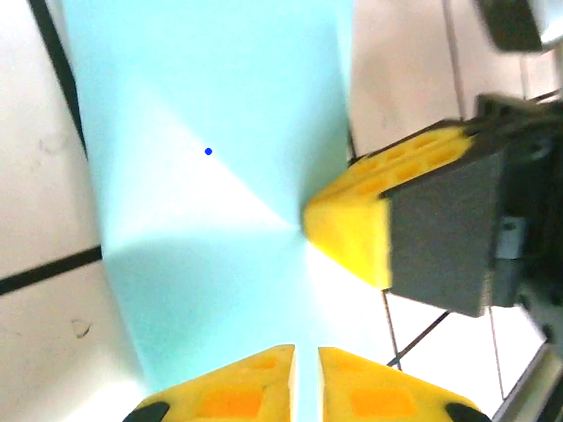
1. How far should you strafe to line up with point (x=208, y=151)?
left 3.1 centimeters
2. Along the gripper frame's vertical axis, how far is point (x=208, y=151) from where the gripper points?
up 4.1 centimeters
